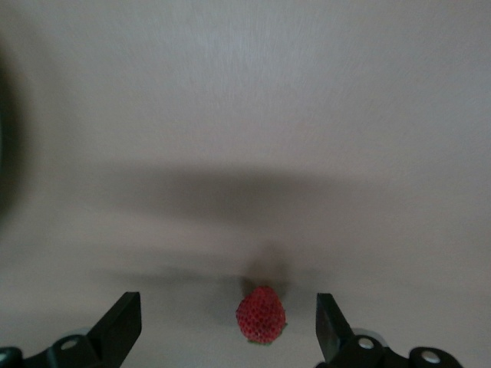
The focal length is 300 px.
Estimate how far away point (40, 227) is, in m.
0.187
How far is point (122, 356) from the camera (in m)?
0.128
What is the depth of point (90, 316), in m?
0.201
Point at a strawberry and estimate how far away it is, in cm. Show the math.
Location: (259, 313)
Edges: (245, 297), (279, 335)
Apparent span = √((279 − 245)² + (335 − 297)²) = 51 px
Real span ≈ 2.9 cm
Distance = focal length × real span ÷ apparent span = 300 × 2.9 ÷ 51 = 17.1 cm
